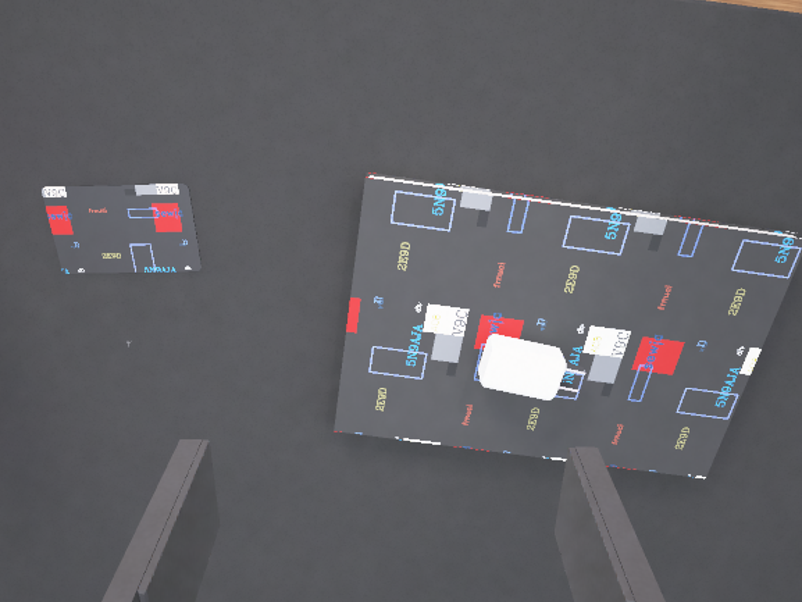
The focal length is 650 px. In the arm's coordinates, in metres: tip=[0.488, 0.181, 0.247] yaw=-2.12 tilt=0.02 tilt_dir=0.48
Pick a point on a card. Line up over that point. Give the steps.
Card: at (123, 228)
Going straight down, the gripper lands at: (400, 160)
Offset right in the image ≈ -0.163 m
Offset up in the image ≈ -0.044 m
Image right, in the arm's axes = (cos(yaw), sin(yaw)) = (cos(-2.12), sin(-2.12)) = (-0.522, -0.853)
Image up, in the arm's axes = (-sin(yaw), cos(yaw)) = (0.853, -0.522)
Move = offset right * image right + offset up * image up = -0.163 * (-0.522, -0.853) + (-0.044) * (0.853, -0.522) = (0.048, 0.162) m
New position = tip + move = (0.488, 0.181) + (0.048, 0.162) = (0.536, 0.343) m
Distance to move = sqrt(0.048^2 + 0.162^2) = 0.169 m
Already lined up (within 0.02 m)? 0.169 >= 0.02, so no
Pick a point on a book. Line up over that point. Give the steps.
Book: at (571, 291)
Going straight down, the gripper lands at: (400, 160)
Offset right in the image ≈ 0.102 m
Offset up in the image ≈ -0.071 m
Image right, in the arm's axes = (cos(yaw), sin(yaw)) = (cos(-2.12), sin(-2.12)) = (-0.522, -0.853)
Image up, in the arm's axes = (-sin(yaw), cos(yaw)) = (0.853, -0.522)
Move = offset right * image right + offset up * image up = 0.102 * (-0.522, -0.853) + (-0.071) * (0.853, -0.522) = (-0.114, -0.050) m
New position = tip + move = (0.488, 0.181) + (-0.114, -0.050) = (0.374, 0.131) m
Distance to move = sqrt((-0.114)^2 + (-0.050)^2) = 0.124 m
Already lined up (within 0.02 m)? 0.124 >= 0.02, so no
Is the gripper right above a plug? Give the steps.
Plug: at (524, 367)
Going straight down, the gripper lands at: (400, 160)
Offset right in the image ≈ 0.075 m
Offset up in the image ≈ -0.110 m
Image right, in the arm's axes = (cos(yaw), sin(yaw)) = (cos(-2.12), sin(-2.12)) = (-0.522, -0.853)
Image up, in the arm's axes = (-sin(yaw), cos(yaw)) = (0.853, -0.522)
Move = offset right * image right + offset up * image up = 0.075 * (-0.522, -0.853) + (-0.110) * (0.853, -0.522) = (-0.133, -0.007) m
New position = tip + move = (0.488, 0.181) + (-0.133, -0.007) = (0.355, 0.174) m
Distance to move = sqrt((-0.133)^2 + (-0.007)^2) = 0.133 m
Lined up (within 0.02 m)? 0.133 >= 0.02, so no
